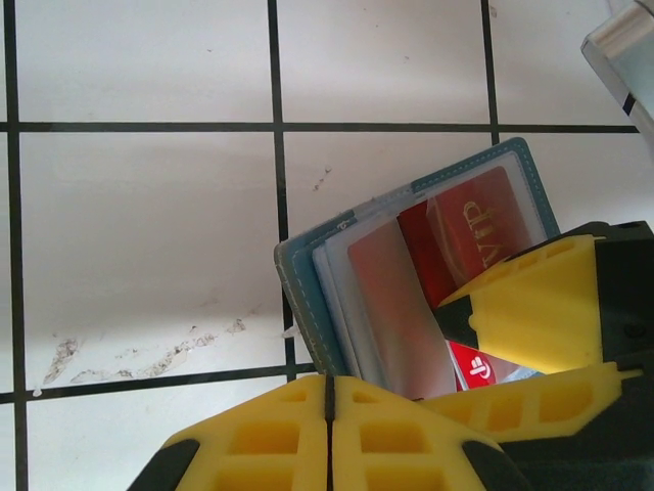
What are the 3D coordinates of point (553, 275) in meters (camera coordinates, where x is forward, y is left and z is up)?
(0.138, -0.079, -0.010)

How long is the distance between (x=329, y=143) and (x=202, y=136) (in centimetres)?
5.2

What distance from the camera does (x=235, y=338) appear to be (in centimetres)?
16.1

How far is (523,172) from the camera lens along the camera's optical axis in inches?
7.26

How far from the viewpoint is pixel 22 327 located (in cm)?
14.8

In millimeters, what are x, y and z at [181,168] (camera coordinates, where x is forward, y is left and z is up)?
(161, 57, 32)

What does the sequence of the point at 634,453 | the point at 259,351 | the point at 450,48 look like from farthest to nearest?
1. the point at 450,48
2. the point at 259,351
3. the point at 634,453

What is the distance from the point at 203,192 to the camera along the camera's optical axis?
16.2 centimetres

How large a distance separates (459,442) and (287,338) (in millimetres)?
109

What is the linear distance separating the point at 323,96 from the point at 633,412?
0.150m

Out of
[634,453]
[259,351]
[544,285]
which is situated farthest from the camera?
[259,351]

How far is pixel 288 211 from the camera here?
168mm

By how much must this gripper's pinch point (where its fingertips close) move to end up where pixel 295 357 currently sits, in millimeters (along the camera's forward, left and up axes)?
(71, 13, -10)

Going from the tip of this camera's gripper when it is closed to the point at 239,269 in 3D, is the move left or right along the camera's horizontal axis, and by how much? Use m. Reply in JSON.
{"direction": "left", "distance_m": 0.036}

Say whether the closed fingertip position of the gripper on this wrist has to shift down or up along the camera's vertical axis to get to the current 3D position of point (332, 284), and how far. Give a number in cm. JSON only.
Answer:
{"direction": "up", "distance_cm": 2.4}

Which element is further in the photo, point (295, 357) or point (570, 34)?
point (570, 34)

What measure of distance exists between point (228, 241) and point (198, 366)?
0.165ft

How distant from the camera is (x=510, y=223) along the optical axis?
0.179 m

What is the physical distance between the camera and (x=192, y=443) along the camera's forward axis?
6.2 cm

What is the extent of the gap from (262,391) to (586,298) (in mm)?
123

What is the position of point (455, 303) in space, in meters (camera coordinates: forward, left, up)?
(0.157, -0.051, -0.022)

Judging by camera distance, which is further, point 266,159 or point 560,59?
point 560,59

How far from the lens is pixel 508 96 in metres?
0.188

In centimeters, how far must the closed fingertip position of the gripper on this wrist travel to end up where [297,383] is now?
1.3

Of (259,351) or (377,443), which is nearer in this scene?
(377,443)

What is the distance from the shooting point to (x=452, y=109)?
18.3cm

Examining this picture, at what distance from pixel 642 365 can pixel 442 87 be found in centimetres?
14.3
